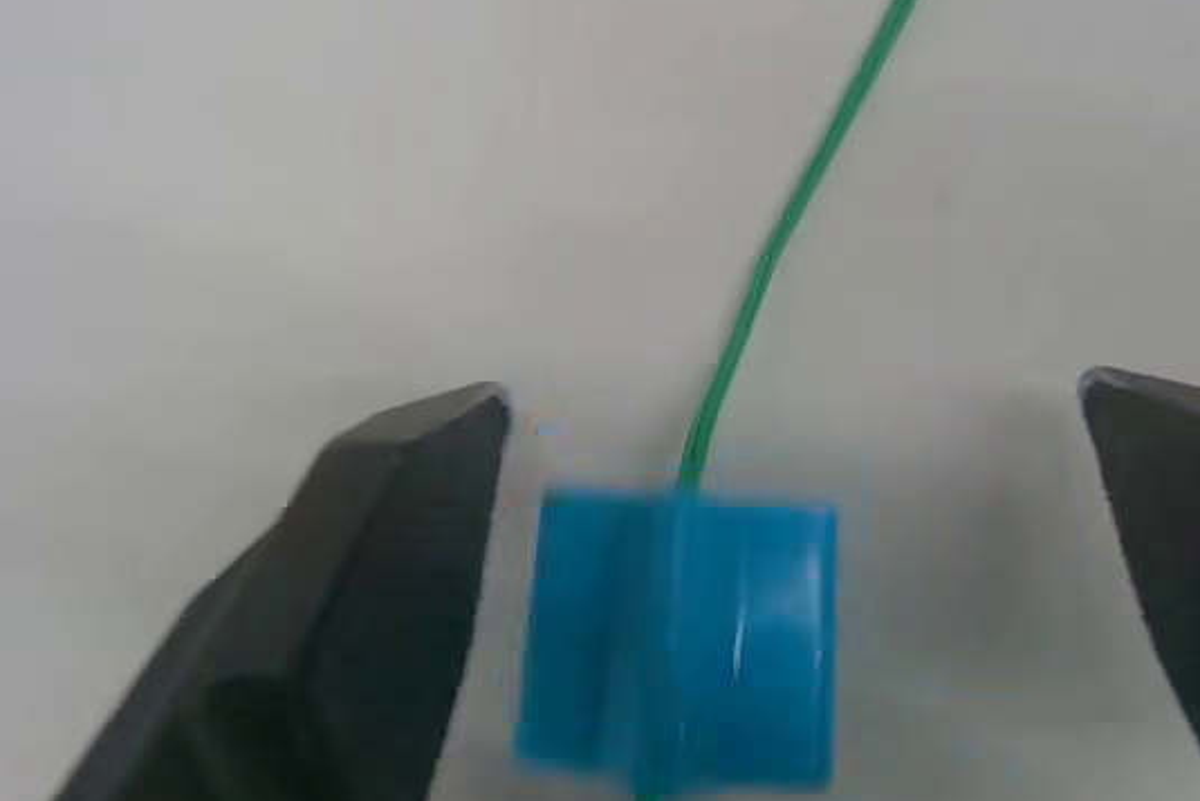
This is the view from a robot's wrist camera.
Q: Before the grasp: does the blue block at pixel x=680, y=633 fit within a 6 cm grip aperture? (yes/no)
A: yes
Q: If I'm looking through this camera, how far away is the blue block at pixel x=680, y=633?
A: 8.8 cm
